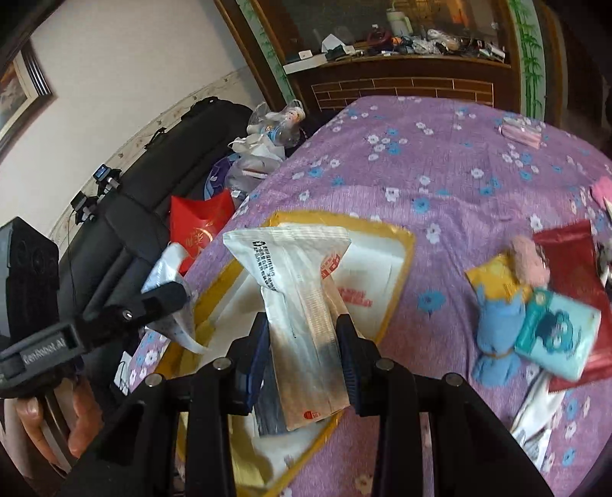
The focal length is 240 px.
Q: Give a pixel on a long white foil-type packet, and its distance along the optical axis in inches.
A: (296, 306), 4.2 inches
Q: The blue soft toy: more than 3 inches from the lens or not? True or false?
A: true
